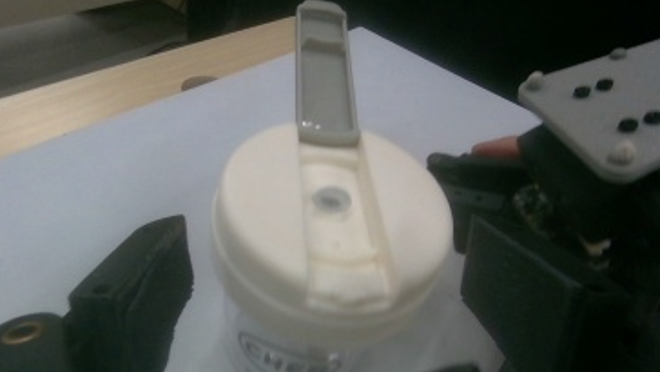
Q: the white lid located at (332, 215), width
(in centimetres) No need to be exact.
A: around 7 cm
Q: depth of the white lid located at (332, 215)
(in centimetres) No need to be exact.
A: around 12 cm
